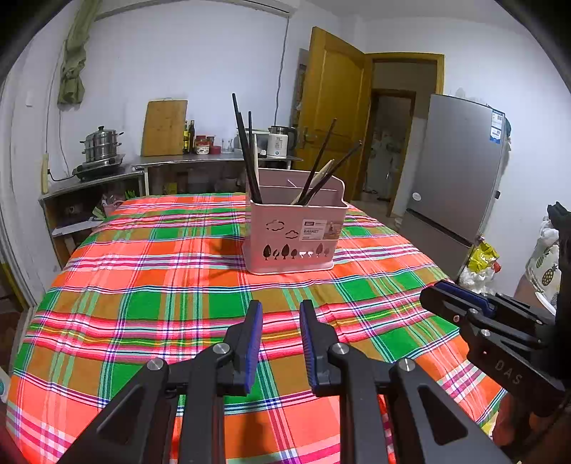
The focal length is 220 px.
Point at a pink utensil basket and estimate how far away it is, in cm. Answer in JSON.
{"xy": [288, 237], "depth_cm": 31.5}
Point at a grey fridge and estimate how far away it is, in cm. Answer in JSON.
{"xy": [455, 192], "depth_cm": 89.6}
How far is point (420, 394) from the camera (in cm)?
5.3
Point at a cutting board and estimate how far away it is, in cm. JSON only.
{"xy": [165, 116], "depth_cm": 122.5}
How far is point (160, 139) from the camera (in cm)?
128.5
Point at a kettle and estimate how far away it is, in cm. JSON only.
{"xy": [278, 147], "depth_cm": 143.8}
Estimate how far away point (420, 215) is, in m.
1.123
